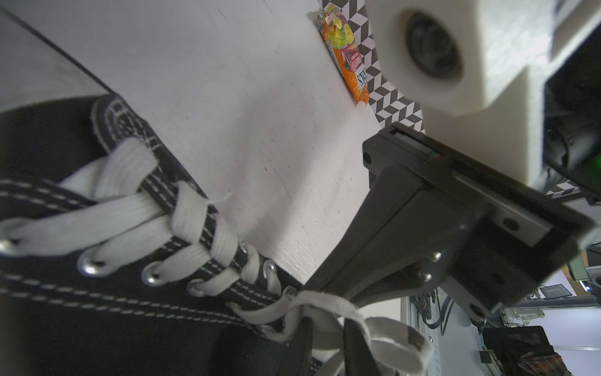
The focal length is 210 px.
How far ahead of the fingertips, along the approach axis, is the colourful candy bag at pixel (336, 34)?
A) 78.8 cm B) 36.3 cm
B)
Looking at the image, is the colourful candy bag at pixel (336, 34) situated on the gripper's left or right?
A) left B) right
B)
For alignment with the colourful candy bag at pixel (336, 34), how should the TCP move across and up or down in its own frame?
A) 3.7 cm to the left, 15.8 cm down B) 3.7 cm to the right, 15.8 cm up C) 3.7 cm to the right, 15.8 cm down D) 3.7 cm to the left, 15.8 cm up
B)
